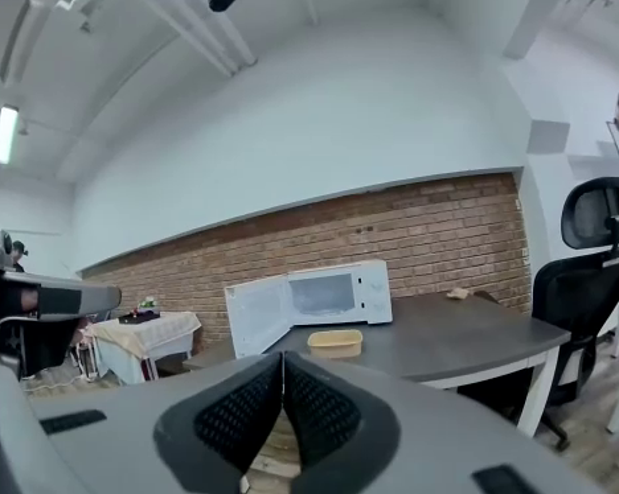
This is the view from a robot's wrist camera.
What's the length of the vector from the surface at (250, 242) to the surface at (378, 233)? about 847 millimetres
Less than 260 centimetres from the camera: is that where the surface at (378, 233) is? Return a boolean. true
